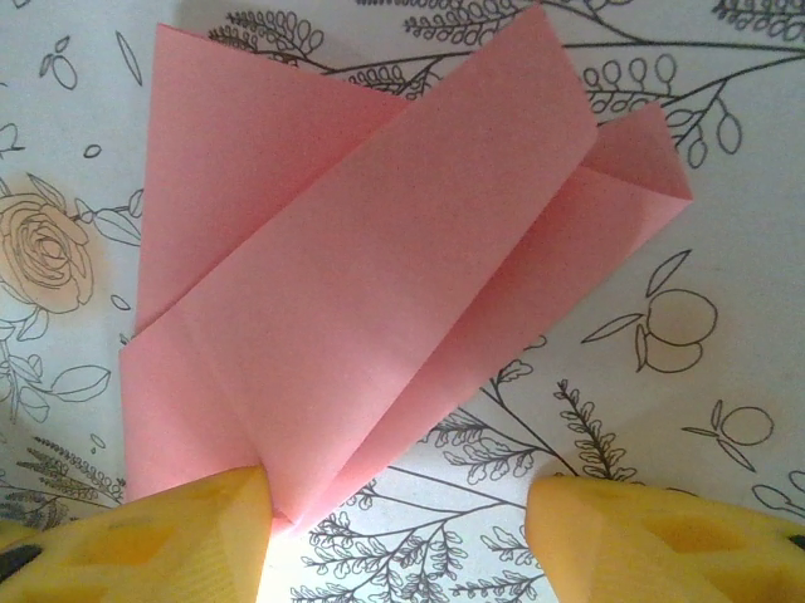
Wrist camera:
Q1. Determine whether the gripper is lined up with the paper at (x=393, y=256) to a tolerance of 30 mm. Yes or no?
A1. No

